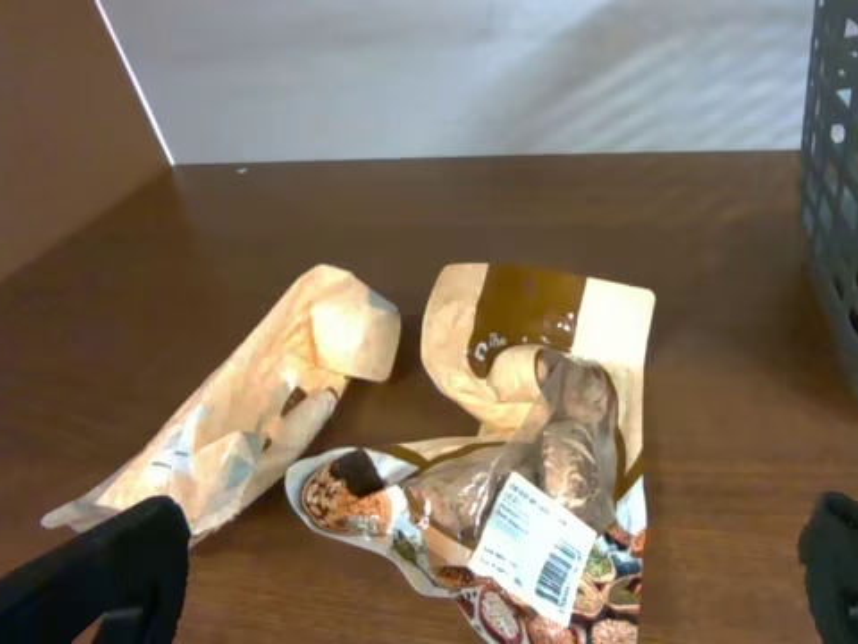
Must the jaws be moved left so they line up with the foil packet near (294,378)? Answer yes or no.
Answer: Yes
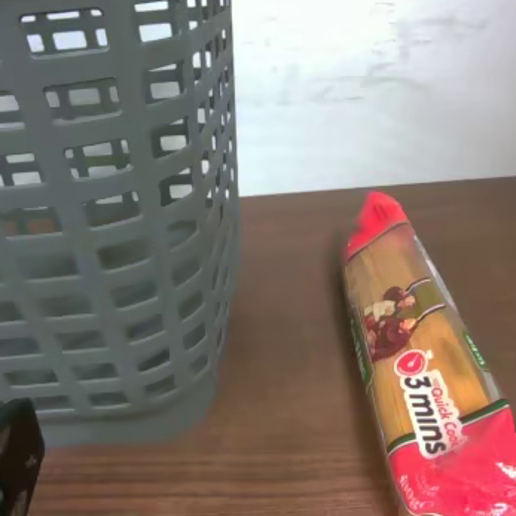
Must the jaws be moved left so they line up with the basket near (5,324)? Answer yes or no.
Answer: Yes
